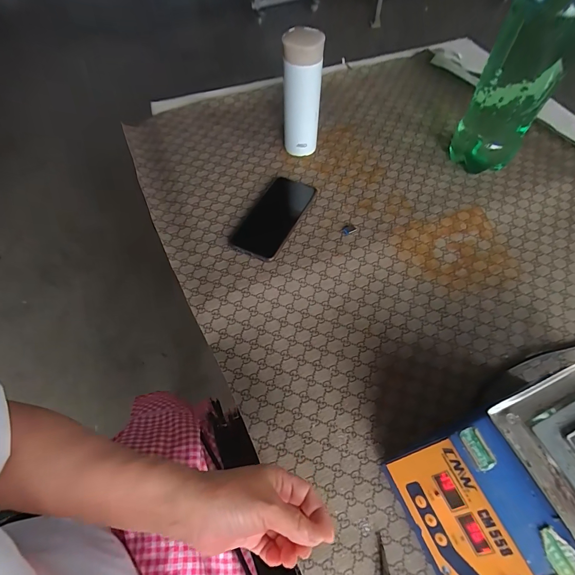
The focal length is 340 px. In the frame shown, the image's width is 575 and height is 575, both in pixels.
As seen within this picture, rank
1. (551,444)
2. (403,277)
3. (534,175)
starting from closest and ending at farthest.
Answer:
(551,444)
(403,277)
(534,175)

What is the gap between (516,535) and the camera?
0.278 metres

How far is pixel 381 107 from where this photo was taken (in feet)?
2.325

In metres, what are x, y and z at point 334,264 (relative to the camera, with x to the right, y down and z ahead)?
(0.069, -0.034, 0.509)

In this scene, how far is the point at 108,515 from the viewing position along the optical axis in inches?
10.51

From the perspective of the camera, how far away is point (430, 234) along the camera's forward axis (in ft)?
1.747

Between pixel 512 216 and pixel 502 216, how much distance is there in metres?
0.016

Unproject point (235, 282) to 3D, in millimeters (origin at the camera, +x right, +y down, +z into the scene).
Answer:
(-74, -7, 491)

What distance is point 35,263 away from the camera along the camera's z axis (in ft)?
4.712

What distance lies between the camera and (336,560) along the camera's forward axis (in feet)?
1.120

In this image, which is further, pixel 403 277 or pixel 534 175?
pixel 534 175

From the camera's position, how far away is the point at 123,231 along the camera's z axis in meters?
1.289

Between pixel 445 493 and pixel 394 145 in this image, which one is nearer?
pixel 445 493

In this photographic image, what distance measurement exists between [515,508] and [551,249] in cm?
39.7

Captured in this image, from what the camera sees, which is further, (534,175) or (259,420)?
(534,175)

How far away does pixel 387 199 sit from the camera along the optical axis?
0.576 meters

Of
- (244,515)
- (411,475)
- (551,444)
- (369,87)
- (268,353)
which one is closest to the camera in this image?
(244,515)

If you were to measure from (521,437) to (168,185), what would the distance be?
24.16 inches

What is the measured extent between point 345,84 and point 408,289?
1.731 feet

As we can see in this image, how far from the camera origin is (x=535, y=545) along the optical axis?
0.897 feet

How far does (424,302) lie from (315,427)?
229 mm

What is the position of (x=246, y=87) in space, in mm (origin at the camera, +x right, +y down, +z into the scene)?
(-99, -485, 833)

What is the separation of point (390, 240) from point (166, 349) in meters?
0.997
